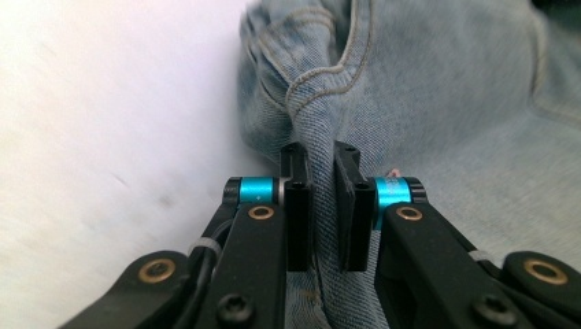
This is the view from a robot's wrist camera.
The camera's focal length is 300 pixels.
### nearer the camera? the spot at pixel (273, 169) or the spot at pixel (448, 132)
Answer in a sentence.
The spot at pixel (273, 169) sits closer.

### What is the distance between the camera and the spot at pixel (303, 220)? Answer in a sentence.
It's roughly 8 cm from the lens.

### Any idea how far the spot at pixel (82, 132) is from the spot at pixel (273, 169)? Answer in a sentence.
My estimate is 9 cm.

